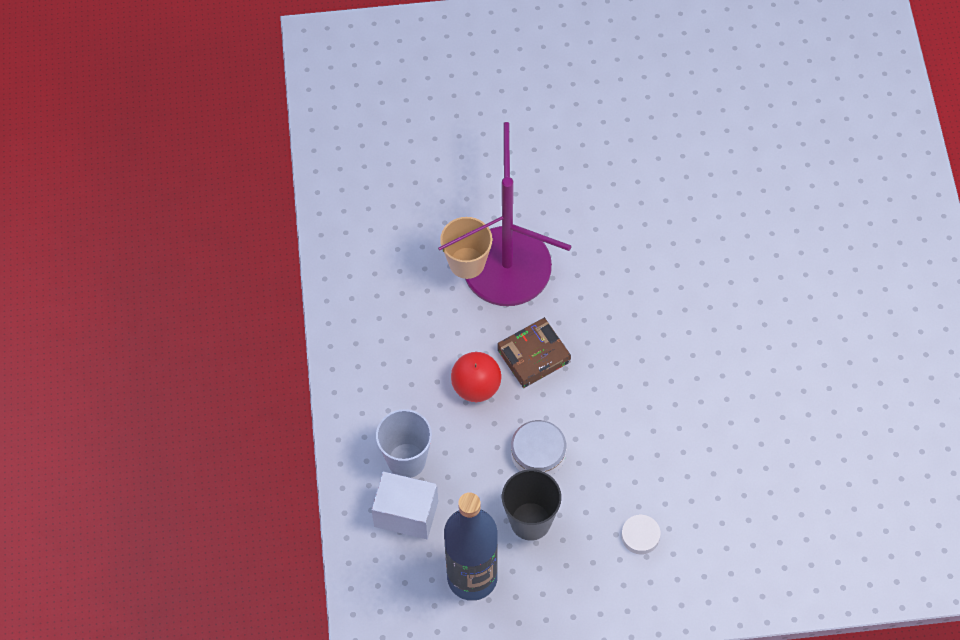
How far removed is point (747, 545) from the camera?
3.016m

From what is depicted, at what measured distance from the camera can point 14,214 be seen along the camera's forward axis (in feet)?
14.336

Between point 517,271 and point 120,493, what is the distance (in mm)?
1245

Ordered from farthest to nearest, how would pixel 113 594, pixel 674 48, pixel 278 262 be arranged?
pixel 278 262 > pixel 113 594 > pixel 674 48

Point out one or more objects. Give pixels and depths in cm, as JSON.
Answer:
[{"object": "cup", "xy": [468, 248], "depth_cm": 314.8}]

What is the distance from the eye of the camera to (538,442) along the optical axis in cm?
305.7

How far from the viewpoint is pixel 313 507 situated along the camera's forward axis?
405.5 centimetres

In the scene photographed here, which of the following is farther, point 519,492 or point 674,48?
point 674,48

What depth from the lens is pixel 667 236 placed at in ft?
10.685

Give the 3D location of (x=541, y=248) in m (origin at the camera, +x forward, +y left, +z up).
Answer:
(3.233, -0.099, 0.116)

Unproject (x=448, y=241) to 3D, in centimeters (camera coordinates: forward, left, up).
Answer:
(310.8, 4.9, 12.2)

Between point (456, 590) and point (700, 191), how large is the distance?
80.1 centimetres

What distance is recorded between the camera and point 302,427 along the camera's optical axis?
4135mm

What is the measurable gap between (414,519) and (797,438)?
61.3 cm

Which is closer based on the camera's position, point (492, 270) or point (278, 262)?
point (492, 270)

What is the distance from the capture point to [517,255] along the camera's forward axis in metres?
3.228

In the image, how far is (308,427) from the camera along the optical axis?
4135 millimetres

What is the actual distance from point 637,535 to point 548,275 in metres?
0.463
